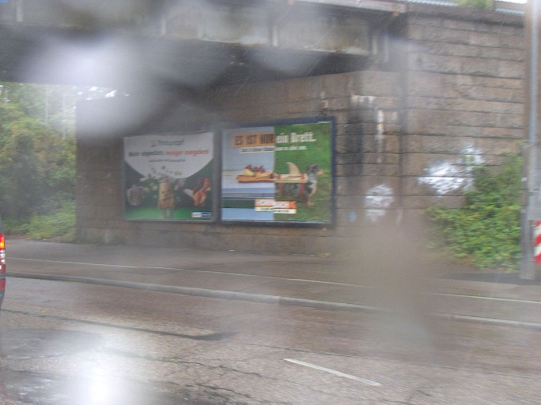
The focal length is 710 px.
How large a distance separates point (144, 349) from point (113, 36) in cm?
1056

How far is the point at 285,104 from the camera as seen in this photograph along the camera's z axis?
1954 cm

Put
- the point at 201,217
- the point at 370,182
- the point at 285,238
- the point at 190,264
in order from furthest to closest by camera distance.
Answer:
1. the point at 201,217
2. the point at 285,238
3. the point at 370,182
4. the point at 190,264

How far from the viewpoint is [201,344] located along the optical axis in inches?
322

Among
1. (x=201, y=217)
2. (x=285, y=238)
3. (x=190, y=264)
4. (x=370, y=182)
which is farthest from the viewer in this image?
(x=201, y=217)

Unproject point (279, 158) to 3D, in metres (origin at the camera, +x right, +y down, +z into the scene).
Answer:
(0.26, -1.17, 19.51)

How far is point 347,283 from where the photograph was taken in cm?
1374

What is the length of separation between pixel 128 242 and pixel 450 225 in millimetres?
10419

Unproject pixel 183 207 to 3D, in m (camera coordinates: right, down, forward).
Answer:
(-2.63, 0.16, 21.45)

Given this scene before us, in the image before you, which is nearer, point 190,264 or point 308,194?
point 190,264

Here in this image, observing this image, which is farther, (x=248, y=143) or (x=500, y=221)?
(x=248, y=143)

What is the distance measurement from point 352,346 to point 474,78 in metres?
12.7

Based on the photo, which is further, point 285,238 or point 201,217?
point 201,217

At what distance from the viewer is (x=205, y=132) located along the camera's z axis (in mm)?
20958

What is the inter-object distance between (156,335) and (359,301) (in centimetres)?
436

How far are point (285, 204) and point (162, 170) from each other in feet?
14.8

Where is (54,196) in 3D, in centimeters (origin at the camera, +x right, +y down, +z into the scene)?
(-924, -26, 3028)

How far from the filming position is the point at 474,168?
62.2 ft

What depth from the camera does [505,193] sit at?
1841cm

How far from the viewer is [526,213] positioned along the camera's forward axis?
14.4 metres

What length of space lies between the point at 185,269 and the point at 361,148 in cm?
558

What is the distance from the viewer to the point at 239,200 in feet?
66.6

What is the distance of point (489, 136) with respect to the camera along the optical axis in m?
19.2
